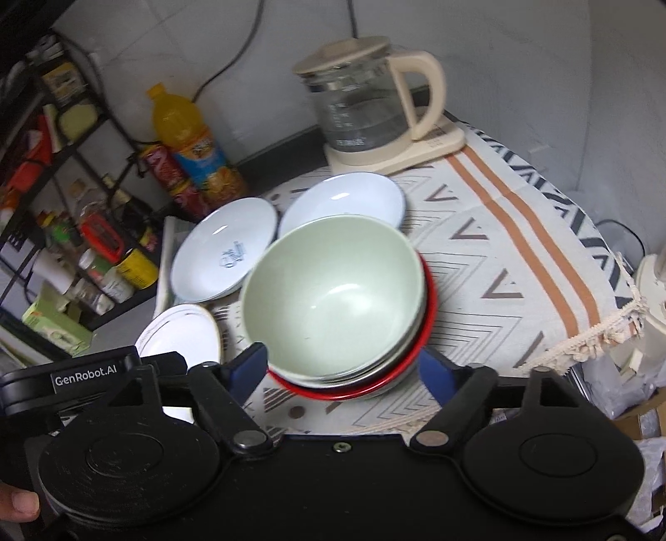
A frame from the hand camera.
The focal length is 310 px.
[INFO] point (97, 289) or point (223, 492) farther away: point (97, 289)
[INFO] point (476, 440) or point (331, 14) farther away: point (331, 14)
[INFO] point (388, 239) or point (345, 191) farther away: point (345, 191)
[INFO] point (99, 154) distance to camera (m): 0.437
